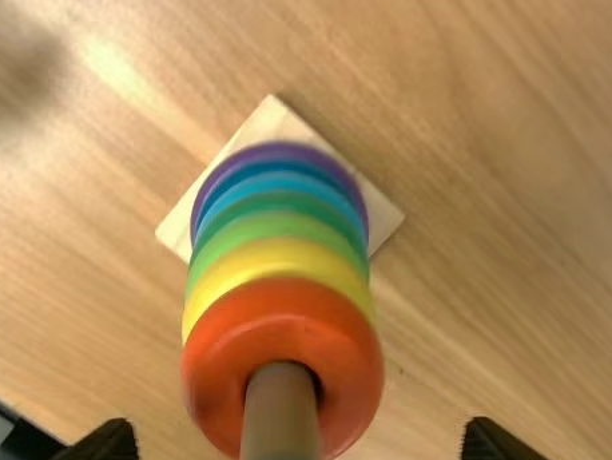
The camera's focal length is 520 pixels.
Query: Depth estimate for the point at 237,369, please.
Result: 5.0 inches
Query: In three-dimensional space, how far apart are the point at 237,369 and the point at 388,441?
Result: 8.0 inches
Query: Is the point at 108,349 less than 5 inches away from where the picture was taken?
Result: No
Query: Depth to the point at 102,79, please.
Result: 9.4 inches
